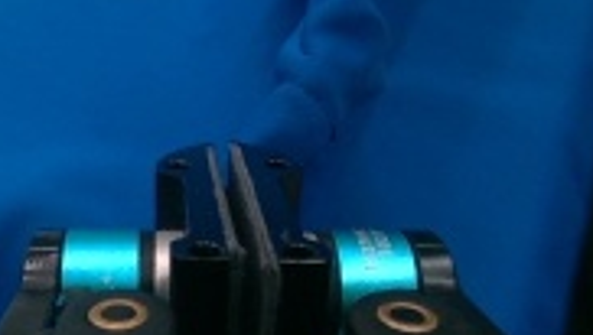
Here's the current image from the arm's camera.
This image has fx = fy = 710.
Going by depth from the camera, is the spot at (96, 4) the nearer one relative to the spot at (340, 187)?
Nope
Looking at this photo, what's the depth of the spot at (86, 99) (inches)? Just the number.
6.1
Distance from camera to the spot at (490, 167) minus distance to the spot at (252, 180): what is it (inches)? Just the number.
1.7
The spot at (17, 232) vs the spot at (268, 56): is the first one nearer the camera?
Yep
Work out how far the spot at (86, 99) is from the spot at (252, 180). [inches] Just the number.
2.9
